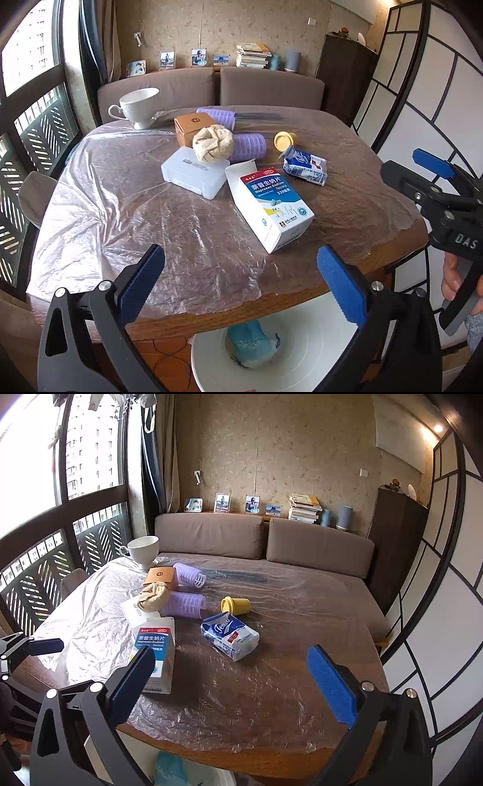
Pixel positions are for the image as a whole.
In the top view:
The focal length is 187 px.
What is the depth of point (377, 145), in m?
0.94
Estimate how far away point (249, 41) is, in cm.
115.0
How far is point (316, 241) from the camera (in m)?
0.19
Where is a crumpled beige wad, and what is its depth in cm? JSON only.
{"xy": [212, 144], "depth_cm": 20.7}
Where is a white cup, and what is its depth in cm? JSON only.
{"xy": [139, 107], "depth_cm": 27.0}
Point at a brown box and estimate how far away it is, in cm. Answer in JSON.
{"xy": [193, 128], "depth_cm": 24.1}
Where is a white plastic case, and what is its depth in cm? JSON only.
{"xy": [193, 173], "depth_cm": 21.2}
